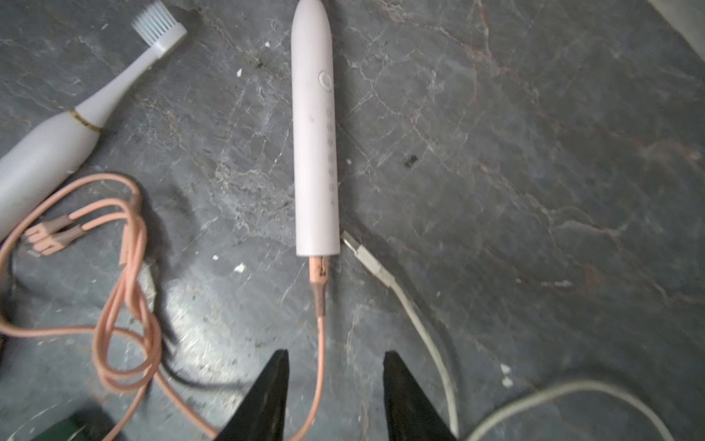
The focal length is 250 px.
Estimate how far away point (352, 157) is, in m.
0.150
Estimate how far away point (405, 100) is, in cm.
15.0
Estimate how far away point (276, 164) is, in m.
0.150
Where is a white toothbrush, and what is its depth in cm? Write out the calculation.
Location: (312, 43)
Edge pixels: (293, 128), (335, 127)
Apparent span = sqrt((335 - 293)^2 + (128 - 127)^2) = 42 px
Real span: about 2.2 cm
Distance from the camera = focal length * real span / apparent span = 250 * 2.2 / 42 = 13.1 cm
